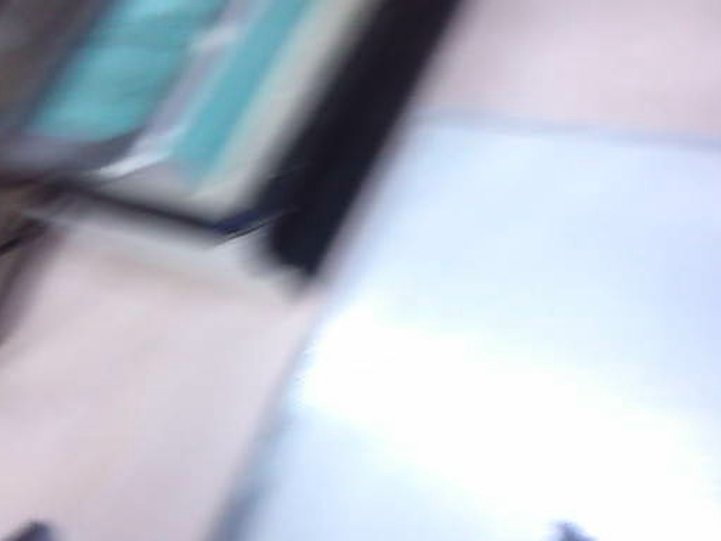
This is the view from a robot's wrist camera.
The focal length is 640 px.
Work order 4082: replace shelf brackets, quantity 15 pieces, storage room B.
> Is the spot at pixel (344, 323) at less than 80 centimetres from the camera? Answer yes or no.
Yes.
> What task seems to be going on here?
The photo is too blurry to tell what task is going on.
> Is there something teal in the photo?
Yes, there is something teal in the upper left.
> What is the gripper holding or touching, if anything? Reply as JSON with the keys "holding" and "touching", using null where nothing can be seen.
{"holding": null, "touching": null}
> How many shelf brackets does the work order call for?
15 pieces
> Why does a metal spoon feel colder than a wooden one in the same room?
Metal conducts heat away from your hand faster than wood does.
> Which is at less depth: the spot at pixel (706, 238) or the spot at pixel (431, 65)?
The spot at pixel (706, 238).
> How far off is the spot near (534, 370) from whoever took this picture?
29.3 centimetres.
